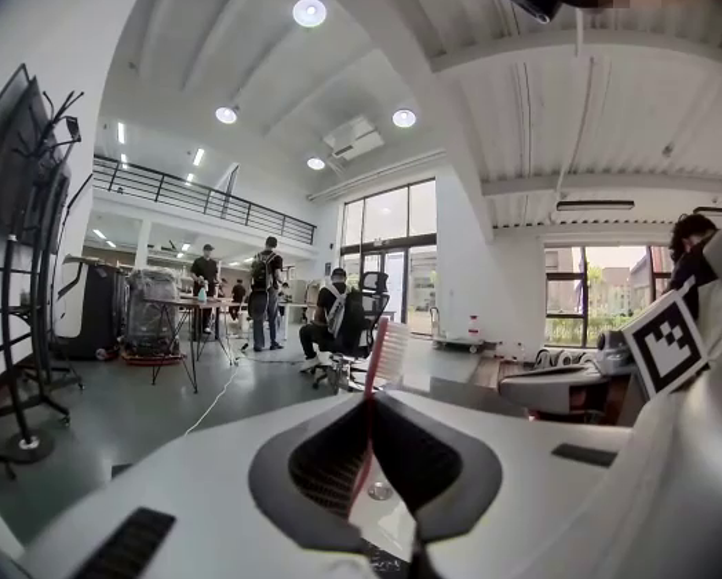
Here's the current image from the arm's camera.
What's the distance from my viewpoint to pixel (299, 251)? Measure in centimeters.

556.8 cm

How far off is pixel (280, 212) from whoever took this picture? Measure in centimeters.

512.9 cm

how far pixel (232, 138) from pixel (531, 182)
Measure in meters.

5.629 m

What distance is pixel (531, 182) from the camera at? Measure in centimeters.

199.1 cm

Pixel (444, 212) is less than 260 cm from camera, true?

no

